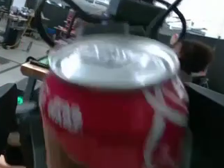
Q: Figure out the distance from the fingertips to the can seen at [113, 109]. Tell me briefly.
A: 0.030 m, roughly.
